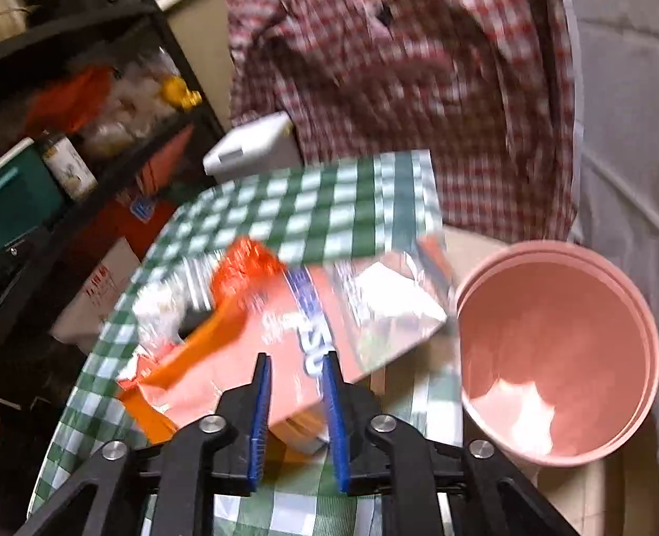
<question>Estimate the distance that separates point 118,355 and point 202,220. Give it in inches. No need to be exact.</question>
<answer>Around 11 inches, point to point.</answer>
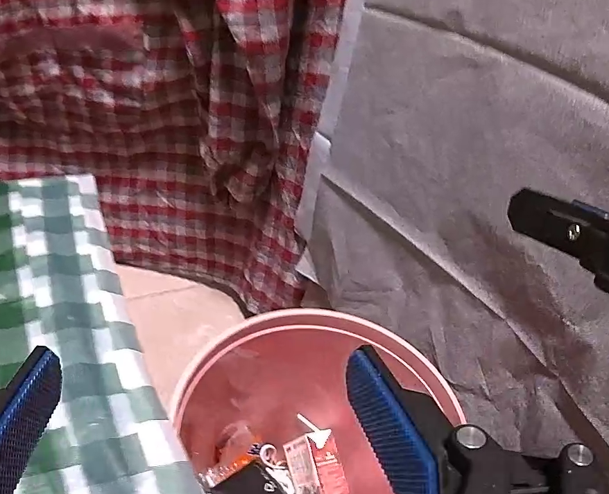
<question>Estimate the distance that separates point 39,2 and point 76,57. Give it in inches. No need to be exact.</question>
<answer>Around 4 inches, point to point.</answer>
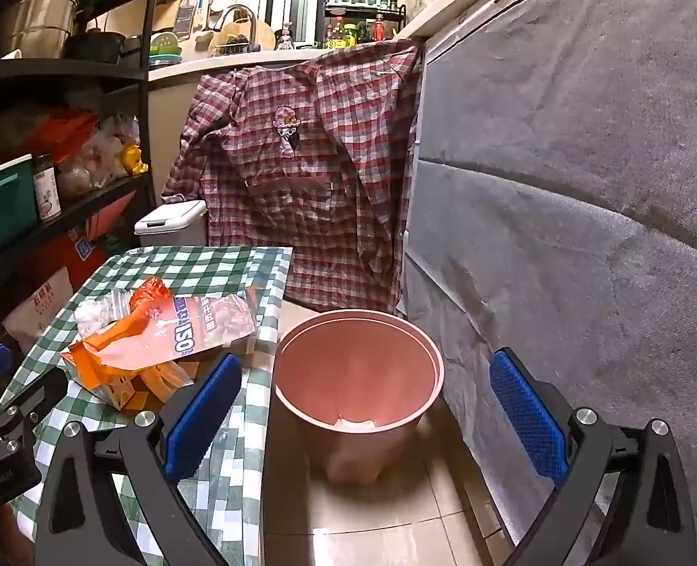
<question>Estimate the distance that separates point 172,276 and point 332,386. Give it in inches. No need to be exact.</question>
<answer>Around 15 inches, point to point.</answer>
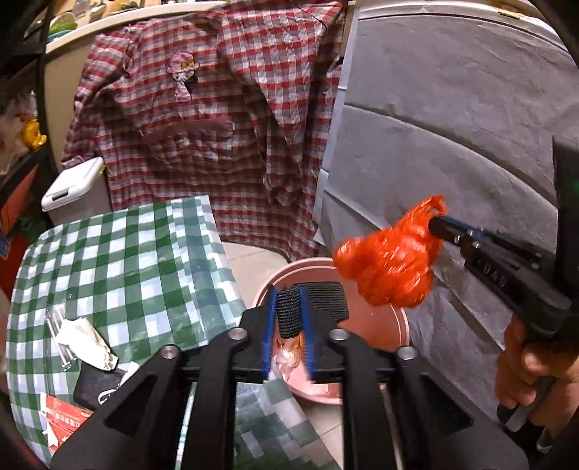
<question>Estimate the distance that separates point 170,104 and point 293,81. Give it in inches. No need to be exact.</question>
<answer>Around 15 inches, point to point.</answer>
